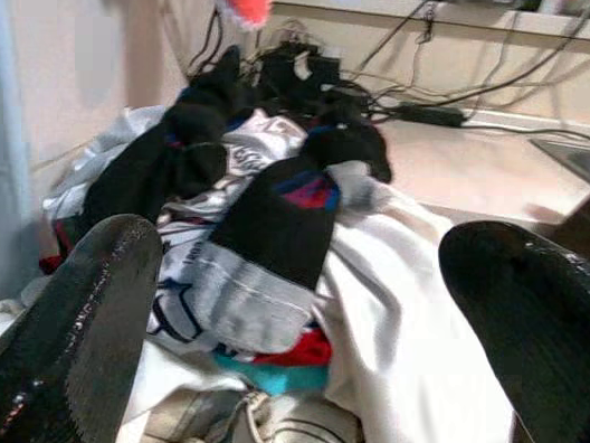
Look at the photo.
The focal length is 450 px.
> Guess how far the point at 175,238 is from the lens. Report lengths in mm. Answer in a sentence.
The distance between the lens and the point at 175,238 is 269mm.
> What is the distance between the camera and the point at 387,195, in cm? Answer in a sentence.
The range from the camera to the point at 387,195 is 27.6cm.
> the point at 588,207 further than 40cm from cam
yes
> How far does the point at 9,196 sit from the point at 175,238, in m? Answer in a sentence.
The point at 9,196 lies at a distance from the point at 175,238 of about 0.181m.
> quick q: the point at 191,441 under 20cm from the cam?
no
